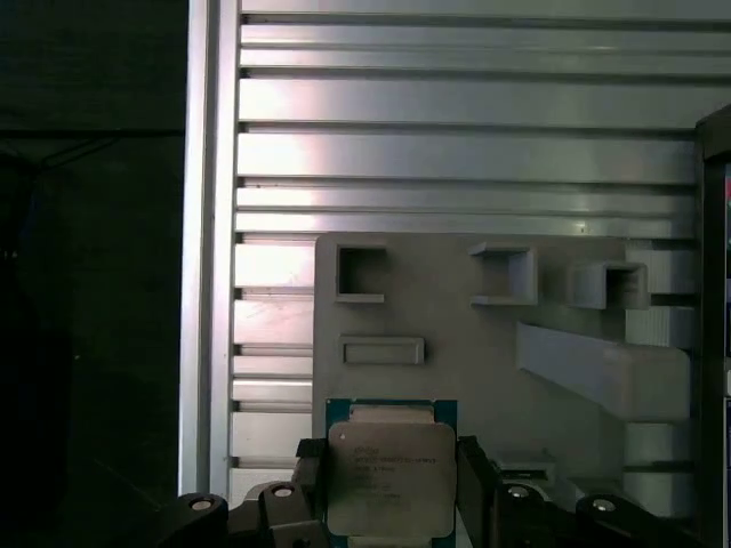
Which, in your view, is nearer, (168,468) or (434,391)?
(434,391)

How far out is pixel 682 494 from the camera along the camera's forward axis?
1.050 ft

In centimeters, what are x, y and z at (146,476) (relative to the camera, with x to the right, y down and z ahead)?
(-55.5, 50.8, 115.2)

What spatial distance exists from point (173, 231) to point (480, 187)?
1035mm

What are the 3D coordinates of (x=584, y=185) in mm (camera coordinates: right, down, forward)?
(160, -67, 326)

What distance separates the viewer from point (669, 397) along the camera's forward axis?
17.5 cm

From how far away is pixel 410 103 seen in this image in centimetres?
32.6

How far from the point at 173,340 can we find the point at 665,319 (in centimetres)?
110.9

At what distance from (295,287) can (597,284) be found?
20.0 cm

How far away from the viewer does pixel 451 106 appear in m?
0.326

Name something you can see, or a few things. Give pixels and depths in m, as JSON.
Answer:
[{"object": "cpu", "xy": [392, 478], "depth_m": 0.150}]

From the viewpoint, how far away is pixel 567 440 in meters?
0.314

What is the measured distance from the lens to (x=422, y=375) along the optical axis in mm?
314

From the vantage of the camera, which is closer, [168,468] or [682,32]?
[682,32]

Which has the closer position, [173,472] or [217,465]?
[217,465]

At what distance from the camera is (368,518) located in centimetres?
14.9

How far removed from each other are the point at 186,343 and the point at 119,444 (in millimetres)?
1044

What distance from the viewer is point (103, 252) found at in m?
1.181
